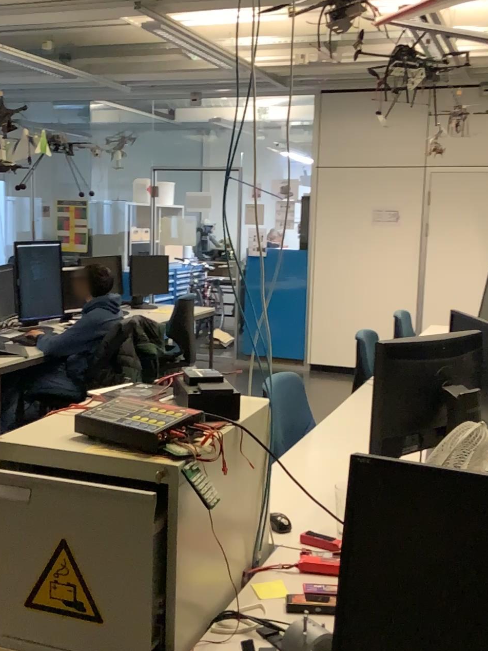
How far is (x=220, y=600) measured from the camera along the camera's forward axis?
1.78 metres

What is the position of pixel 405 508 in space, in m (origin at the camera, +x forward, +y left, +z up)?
(1.37, -0.27, -0.30)

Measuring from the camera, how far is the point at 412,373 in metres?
2.42

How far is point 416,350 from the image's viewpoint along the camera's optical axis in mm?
2423

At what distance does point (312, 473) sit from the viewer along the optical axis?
2.62m

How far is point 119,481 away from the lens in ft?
4.98

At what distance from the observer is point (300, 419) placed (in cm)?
327

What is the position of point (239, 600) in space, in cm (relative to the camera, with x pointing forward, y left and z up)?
(180, 1, -60)

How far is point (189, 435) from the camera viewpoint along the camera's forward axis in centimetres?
167

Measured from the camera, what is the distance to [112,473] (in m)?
1.53

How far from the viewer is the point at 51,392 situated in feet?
14.7

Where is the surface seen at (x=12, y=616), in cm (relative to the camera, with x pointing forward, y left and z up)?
(161, 46, -57)
